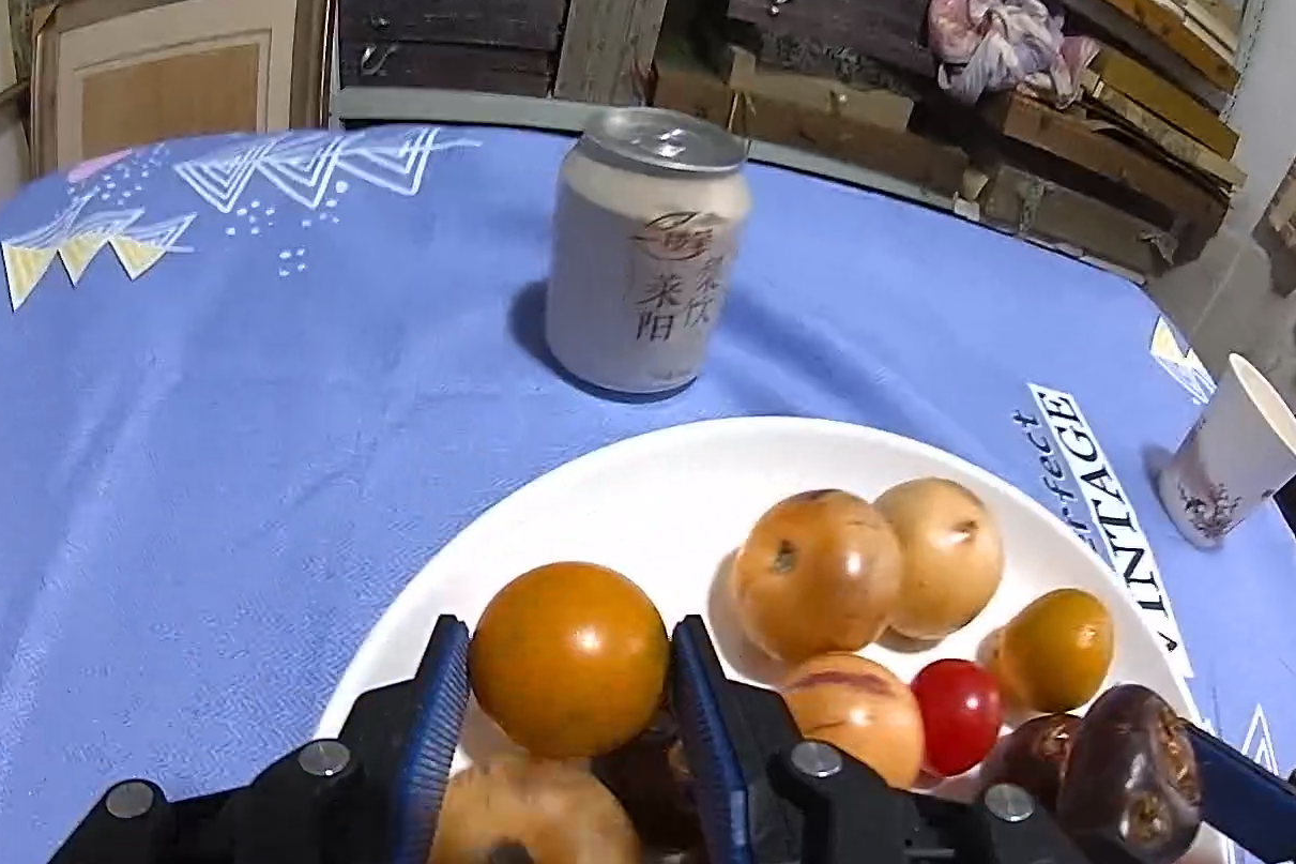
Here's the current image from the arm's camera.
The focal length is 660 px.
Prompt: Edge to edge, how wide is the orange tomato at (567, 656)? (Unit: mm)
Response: About 37 millimetres

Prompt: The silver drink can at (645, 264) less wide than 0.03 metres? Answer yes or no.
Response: No

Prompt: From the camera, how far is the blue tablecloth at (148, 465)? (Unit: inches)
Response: About 8 inches

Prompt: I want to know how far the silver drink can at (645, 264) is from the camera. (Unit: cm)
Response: About 19 centimetres

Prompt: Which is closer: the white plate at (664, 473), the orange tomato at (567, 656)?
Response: The orange tomato

